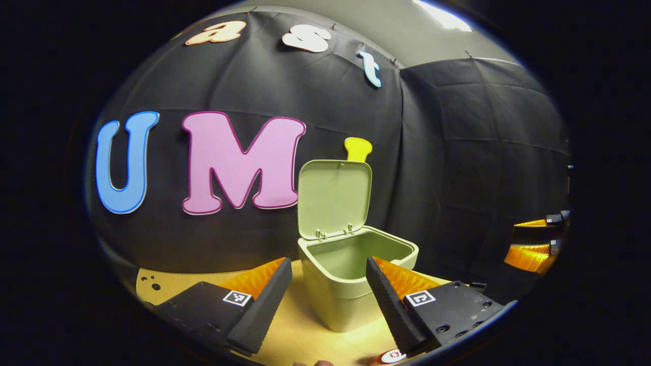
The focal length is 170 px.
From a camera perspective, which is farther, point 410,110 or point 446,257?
point 410,110

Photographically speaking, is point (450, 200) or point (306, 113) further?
point (450, 200)

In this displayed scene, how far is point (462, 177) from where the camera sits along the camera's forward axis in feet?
1.982

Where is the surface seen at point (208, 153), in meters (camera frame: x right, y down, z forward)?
(-0.292, -0.098, 0.315)

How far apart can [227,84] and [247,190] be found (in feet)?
1.137

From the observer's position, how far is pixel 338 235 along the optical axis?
395 millimetres

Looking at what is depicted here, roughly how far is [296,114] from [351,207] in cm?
34.2

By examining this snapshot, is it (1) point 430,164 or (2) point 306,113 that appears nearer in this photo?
(2) point 306,113

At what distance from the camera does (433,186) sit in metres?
0.730

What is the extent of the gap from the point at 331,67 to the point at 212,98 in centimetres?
44.0

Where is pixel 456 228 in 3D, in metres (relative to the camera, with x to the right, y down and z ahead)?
(0.653, 0.230, 0.605)

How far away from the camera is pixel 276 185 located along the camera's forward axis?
1.474ft

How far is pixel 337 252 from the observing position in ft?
1.314

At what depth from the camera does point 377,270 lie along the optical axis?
108 mm

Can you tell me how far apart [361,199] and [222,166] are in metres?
0.375

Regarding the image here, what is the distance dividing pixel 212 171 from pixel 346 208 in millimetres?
358

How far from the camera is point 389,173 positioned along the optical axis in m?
0.782

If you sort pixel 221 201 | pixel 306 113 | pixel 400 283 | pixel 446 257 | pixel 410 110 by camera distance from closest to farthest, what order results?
pixel 400 283 < pixel 221 201 < pixel 306 113 < pixel 446 257 < pixel 410 110

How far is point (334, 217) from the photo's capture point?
383 millimetres

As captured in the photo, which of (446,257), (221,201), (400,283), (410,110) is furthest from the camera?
(410,110)

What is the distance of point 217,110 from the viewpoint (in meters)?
0.301

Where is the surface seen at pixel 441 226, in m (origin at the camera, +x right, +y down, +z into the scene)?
(0.599, 0.229, 0.674)

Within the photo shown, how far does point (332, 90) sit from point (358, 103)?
0.139 m
